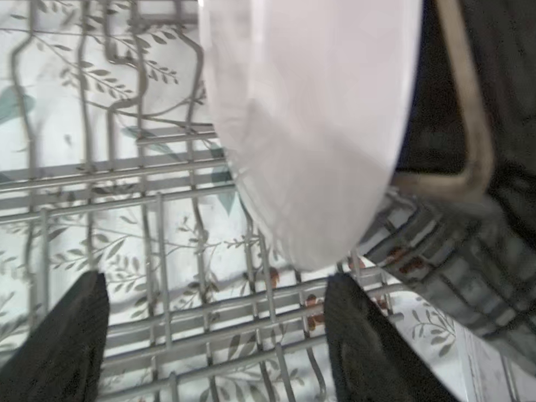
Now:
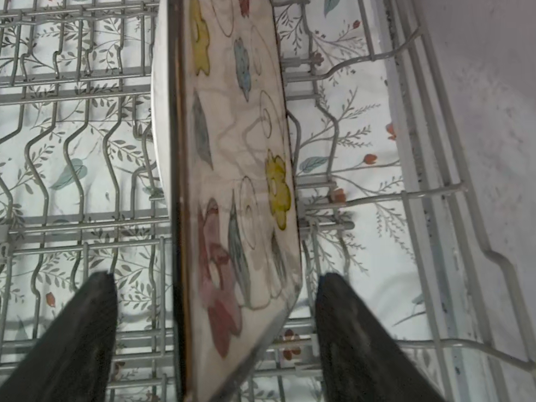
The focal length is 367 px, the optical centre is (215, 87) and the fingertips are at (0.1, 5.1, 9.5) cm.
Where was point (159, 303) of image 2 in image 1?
[158, 279]
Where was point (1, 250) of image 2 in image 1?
out of view
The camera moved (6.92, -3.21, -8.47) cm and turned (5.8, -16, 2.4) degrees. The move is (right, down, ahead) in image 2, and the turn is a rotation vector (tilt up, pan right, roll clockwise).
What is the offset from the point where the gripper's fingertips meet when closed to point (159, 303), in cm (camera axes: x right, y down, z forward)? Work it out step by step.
In image 1: (158, 279)
Lens distortion: small
Without the rotation = (158, 279) rotated by (-5.8, 16, -2.4) degrees = (270, 329)
Disparity in x = 270 − 159 = 111 px
Pixels from centre = 270 − 215 = 55 px
Depth = (focal length × move right − pixels from centre × move ahead) ÷ disparity = (367 × 6.92 − 55 × (-8.47)) ÷ 111 = (2539.64 − (-465.85)) ÷ 111 = 3005.49 ÷ 111 = 27.1 cm
Right of the camera ≈ -4.1 cm
Down from the camera ≈ 14.9 cm
From the fingertips = (right, down, depth) − fingertips = (-4.1, 14.9, 27.1) − (0.1, 5.1, 9.5) = (-4.2, 9.8, 17.6) cm
Between the fingers? no
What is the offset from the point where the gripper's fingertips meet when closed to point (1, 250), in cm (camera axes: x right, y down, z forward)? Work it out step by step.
In image 1: out of view, so can't triangulate
Depth ≈ 28.7 cm
Right of the camera ≈ -16.8 cm
Down from the camera ≈ 11.9 cm
From the fingertips = (right, down, depth) − fingertips = (-16.8, 11.9, 28.7) − (0.1, 5.1, 9.5) = (-16.9, 6.8, 19.2) cm
Between the fingers? no
